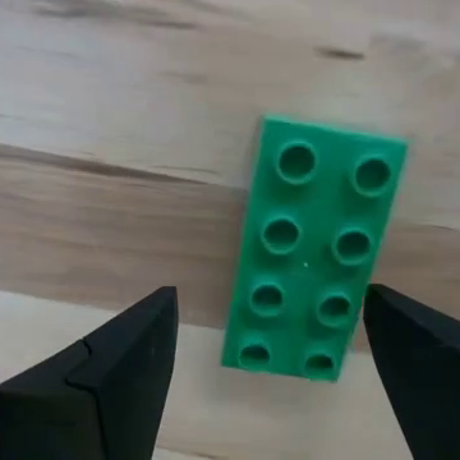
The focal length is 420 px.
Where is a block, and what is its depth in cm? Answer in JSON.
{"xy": [329, 168], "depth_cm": 9.6}
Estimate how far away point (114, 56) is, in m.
0.102
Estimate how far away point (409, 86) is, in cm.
10.3
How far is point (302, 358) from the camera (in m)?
0.114
